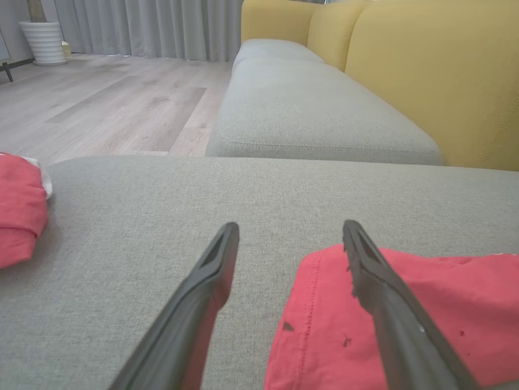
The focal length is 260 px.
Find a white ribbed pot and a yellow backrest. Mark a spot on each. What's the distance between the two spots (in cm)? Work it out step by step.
White ribbed pot: at (42, 33), depth ≈ 233.5 cm
Yellow backrest: at (506, 72), depth ≈ 51.8 cm
Difference across the image ≈ 308.6 cm
Depth difference = 233.5 − 51.8 = 181.7 cm
Straight-line distance = √(difference across the image² + depth difference²) = √(308.6² + 181.7²) = 358.1 cm
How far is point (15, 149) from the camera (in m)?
1.090
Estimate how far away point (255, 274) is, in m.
0.215
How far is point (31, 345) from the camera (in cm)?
15.9
